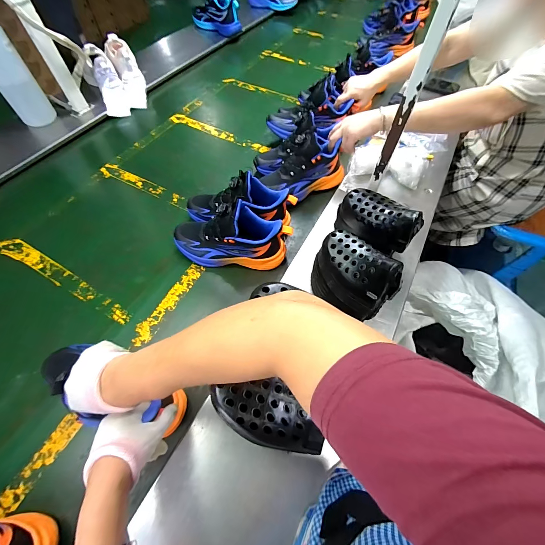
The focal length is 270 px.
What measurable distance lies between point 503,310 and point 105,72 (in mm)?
1508

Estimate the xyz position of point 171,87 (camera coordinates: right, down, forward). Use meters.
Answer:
(-0.395, -0.721, 1.058)

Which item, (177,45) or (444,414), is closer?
(444,414)

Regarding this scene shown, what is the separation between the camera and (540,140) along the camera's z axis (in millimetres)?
675

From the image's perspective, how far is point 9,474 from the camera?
1.338 feet

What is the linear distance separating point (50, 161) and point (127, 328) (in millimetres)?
675

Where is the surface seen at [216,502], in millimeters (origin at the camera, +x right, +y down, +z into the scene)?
(-78, 323, 379)

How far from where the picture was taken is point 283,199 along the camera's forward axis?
0.563 meters

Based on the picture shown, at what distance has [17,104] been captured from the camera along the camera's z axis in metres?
0.769

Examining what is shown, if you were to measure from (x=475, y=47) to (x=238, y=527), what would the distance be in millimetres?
1190

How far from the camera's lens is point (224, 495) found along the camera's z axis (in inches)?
15.11

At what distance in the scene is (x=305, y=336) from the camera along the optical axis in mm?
199

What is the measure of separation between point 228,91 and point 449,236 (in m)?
1.004

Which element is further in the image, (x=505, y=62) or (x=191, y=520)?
(x=505, y=62)

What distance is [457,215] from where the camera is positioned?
0.913m

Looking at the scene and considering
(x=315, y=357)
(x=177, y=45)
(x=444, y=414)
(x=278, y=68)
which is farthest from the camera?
(x=177, y=45)

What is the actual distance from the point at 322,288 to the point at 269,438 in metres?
0.267

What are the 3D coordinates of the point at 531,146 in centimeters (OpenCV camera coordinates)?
(66.4, -32.2, 69.4)

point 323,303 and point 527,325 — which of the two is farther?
point 527,325

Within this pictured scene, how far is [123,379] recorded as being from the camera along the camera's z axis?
28.9cm

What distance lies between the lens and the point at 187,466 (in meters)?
0.394

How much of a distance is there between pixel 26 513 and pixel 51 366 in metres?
0.192

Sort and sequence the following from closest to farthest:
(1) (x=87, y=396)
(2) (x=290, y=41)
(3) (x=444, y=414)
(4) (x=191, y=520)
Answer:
(3) (x=444, y=414) < (1) (x=87, y=396) < (4) (x=191, y=520) < (2) (x=290, y=41)
